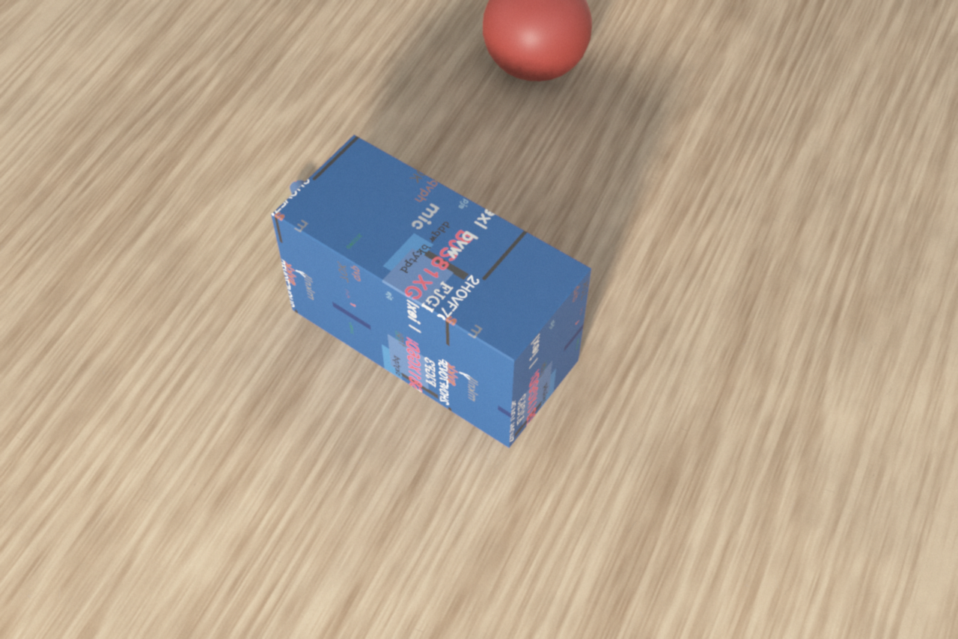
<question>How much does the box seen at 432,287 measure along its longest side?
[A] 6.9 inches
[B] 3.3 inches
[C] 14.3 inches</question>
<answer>[A]</answer>
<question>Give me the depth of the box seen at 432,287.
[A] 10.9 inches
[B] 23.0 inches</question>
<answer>[B]</answer>
